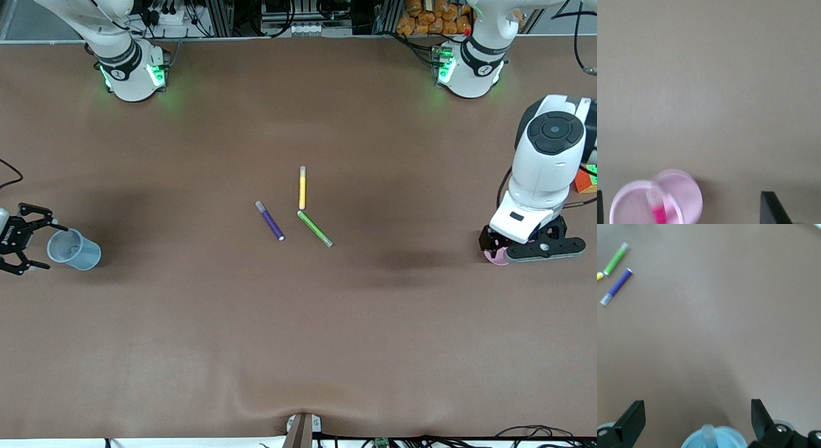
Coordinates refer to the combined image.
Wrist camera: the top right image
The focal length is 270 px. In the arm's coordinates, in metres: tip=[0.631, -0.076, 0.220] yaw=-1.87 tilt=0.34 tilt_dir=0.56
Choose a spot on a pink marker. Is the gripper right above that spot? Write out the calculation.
Pink marker: at (658, 206)
Going straight down, the gripper lands at: (732, 170)
Error right in the image ≈ -0.089 m
Error up in the image ≈ -0.042 m
Image right, in the arm's axes = (cos(yaw), sin(yaw)) = (cos(-1.87), sin(-1.87)) = (-0.295, -0.956)
Image up, in the arm's axes = (-sin(yaw), cos(yaw)) = (0.956, -0.295)
Move = error right × image right + error up × image up = -0.089 × (-0.295, -0.956) + (-0.042) × (0.956, -0.295) = (-0.014, 0.097) m
Goal = tip + move = (0.631, -0.076) + (-0.014, 0.097) = (0.617, 0.021) m
Distance to move = √((-0.014)² + 0.097²) = 0.098 m
Lined up (within 0.02 m)? 0.098 ≥ 0.02, so no
